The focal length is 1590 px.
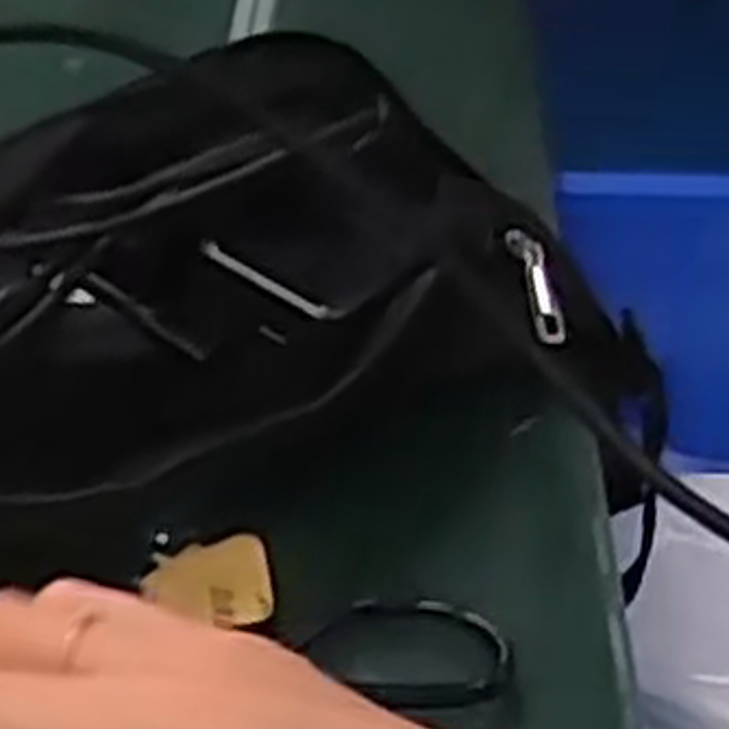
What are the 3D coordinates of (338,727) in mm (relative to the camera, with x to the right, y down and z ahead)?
(-5, 68, 302)

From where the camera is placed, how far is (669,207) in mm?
806

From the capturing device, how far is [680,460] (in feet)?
2.810

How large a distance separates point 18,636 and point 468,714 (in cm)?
15.7

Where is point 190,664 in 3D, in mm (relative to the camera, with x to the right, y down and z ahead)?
(-34, 58, 312)

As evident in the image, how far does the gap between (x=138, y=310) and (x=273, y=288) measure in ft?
0.147

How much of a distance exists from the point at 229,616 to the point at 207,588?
12 millimetres

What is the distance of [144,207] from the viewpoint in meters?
0.485

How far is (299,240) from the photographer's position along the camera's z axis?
19.18 inches

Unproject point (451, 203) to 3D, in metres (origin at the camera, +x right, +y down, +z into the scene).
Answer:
(0.030, -0.055, 0.543)

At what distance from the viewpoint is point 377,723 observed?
307 millimetres

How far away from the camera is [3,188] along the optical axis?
1.759 ft

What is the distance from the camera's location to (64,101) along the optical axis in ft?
4.899

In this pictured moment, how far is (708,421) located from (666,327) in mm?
69

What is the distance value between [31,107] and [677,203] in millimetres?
859

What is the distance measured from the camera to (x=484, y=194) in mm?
559

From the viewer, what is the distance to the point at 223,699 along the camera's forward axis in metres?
0.303
